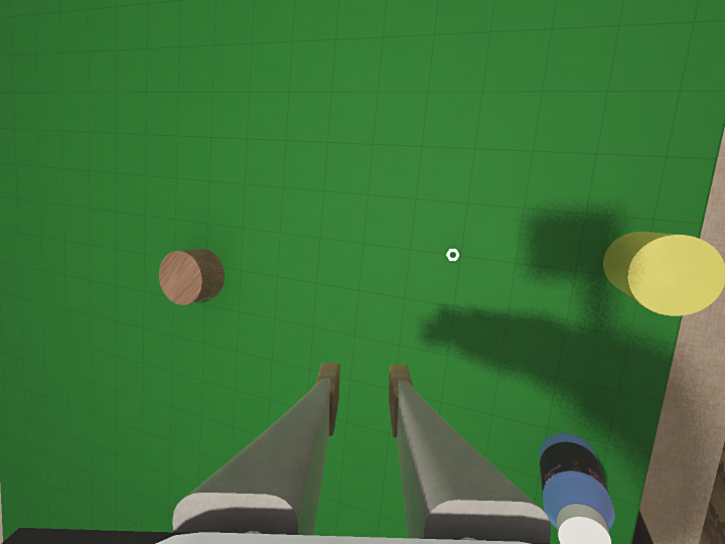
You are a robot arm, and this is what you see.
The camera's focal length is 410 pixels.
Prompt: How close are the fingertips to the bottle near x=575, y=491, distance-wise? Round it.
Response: 22 cm

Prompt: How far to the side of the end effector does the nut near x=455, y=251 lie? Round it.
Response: right: 8 cm

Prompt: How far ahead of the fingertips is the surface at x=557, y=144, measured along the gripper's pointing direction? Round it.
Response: 19 cm

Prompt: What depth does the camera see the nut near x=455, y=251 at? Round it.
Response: 36 cm

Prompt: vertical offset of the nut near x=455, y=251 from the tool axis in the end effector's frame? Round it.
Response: up: 3 cm

